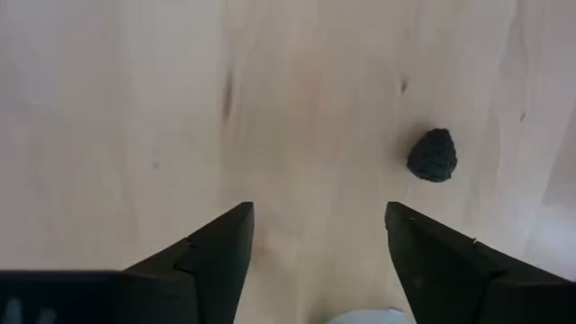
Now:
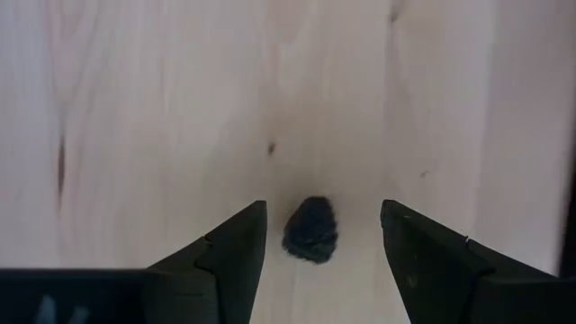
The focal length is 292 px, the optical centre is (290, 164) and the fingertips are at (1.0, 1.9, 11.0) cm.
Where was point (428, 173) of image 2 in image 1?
[526, 116]
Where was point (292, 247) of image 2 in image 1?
[416, 170]
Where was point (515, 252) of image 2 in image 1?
out of view
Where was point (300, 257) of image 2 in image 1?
[423, 178]
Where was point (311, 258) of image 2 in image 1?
[434, 179]
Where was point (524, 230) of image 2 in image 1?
out of view
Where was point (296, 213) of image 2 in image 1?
[419, 143]
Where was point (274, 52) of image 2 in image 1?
out of view
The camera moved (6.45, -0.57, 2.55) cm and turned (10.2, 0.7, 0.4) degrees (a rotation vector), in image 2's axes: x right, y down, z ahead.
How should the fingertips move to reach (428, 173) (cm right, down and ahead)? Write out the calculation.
Same point in image 1: (526, 116)
Lens distortion: small
With the camera's turn undone = (526, 116) rotated by (-10.2, -0.7, -0.4) degrees = (517, 167)
Parallax in x = 517 − 428 = 89 px
Pixels from centre = 517 − 290 = 227 px
Depth = (focal length × move right − pixels from centre × move ahead) / parallax = (292 × 6.45 − 227 × 2.55) / 89 = (1883.4 − 578.85) / 89 = 1304.55 / 89 = 14.7 cm
Right of the camera = (x − centre x) × depth / focal length = (428 − 290) × 14.7 / 292 = 6.9 cm
Down from the camera = (y − centre y) × depth / focal length = (173 − 164) × 14.7 / 292 = 0.5 cm
Offset = (right, down, depth) − fingertips = (6.9, 0.5, 14.7) − (1.0, 1.9, 11.0) = (5.9, -1.4, 3.7) cm
Between the fingers? no
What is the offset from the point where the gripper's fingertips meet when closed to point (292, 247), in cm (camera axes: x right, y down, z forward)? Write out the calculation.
Same point in image 1: (416, 170)
Lens distortion: small
With the camera's turn undone = (416, 170) rotated by (-10.2, -0.7, -0.4) degrees = (414, 222)
Parallax in x = 414 − 292 = 122 px
Pixels from centre = 414 − 290 = 124 px
Depth = (focal length × move right − pixels from centre × move ahead) / parallax = (292 × 6.45 − 124 × 2.55) / 122 = (1883.4 − 316.2) / 122 = 1567.2 / 122 = 12.8 cm
Right of the camera = (x − centre x) × depth / focal length = (292 − 290) × 12.8 / 292 = 0.1 cm
Down from the camera = (y − centre y) × depth / focal length = (247 − 164) × 12.8 / 292 = 3.6 cm
Offset = (right, down, depth) − fingertips = (0.1, 3.6, 12.8) − (1.0, 1.9, 11.0) = (-0.9, 1.7, 1.8) cm
Between the fingers? no
